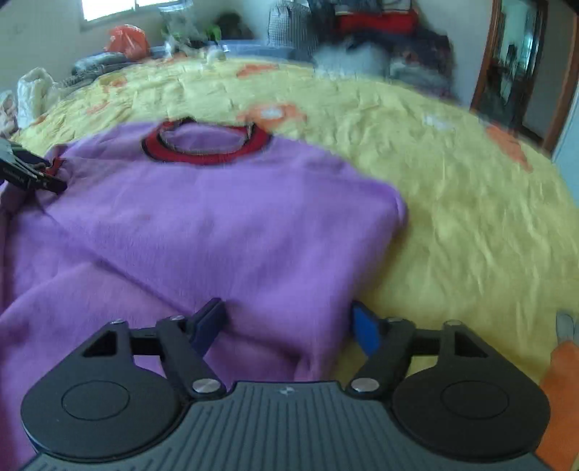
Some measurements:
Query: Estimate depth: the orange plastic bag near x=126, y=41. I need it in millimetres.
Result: Somewhere near 1083 mm.
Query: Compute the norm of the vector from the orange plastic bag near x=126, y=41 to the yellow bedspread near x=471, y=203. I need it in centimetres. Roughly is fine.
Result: Roughly 188 cm.
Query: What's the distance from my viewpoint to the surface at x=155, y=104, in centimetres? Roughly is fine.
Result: Close to 42 cm.
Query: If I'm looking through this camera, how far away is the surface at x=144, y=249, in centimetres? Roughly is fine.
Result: The surface at x=144, y=249 sits about 17 cm away.
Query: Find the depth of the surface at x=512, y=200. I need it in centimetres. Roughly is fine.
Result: The camera is 23 cm from the surface at x=512, y=200.
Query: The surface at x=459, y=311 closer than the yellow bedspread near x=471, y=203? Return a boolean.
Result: true
